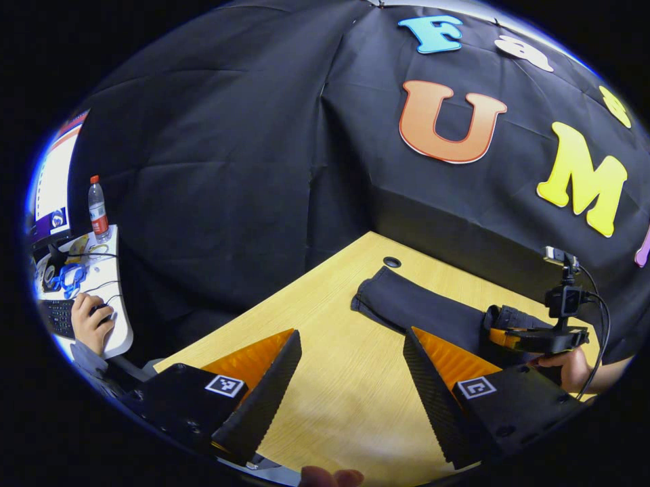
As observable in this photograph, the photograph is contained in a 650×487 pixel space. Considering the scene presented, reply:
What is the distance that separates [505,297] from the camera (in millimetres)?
471

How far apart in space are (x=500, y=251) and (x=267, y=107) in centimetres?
83.1

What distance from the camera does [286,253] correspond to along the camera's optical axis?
2.567ft

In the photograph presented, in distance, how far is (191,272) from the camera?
0.620 metres

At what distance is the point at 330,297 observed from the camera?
1.429 ft

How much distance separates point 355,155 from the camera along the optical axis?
0.635 m

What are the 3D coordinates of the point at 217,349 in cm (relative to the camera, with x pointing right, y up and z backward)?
(-17.9, -18.6, -27.7)

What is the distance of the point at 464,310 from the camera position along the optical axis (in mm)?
412

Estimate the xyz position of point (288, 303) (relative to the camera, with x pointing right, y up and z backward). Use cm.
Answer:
(-7.4, -13.0, -40.0)

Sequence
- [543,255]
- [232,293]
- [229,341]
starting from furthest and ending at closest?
[232,293], [543,255], [229,341]

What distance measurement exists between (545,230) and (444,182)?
34.6 cm

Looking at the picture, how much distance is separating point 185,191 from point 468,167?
0.786 metres

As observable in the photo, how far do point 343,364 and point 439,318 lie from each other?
9.39 inches

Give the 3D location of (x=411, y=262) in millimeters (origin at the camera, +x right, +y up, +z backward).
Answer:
(255, -65, -605)

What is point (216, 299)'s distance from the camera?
71.0 centimetres

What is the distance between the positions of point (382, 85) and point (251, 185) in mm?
552

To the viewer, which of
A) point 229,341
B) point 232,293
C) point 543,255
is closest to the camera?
point 229,341

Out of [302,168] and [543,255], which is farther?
[302,168]

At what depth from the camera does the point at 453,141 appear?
470mm

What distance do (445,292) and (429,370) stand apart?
1.609 feet

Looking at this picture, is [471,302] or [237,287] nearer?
[471,302]

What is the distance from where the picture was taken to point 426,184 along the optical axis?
557 millimetres

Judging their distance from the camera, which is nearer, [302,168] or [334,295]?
[334,295]
